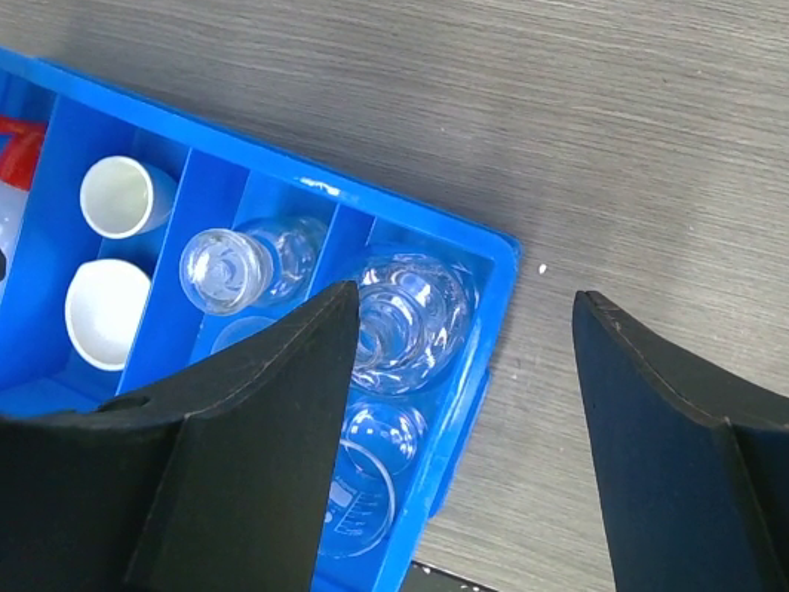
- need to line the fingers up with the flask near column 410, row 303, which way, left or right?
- Left.
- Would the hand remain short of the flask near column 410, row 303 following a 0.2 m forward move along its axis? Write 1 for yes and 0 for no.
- 0
